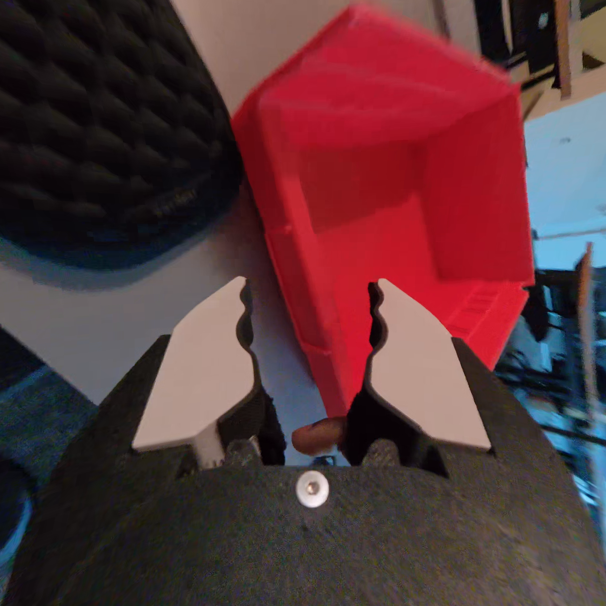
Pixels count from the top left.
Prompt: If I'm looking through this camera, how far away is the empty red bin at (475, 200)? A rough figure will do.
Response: 32 cm

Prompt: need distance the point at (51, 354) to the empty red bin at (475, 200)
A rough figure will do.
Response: 39 cm

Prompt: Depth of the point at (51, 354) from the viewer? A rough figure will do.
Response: 13 cm

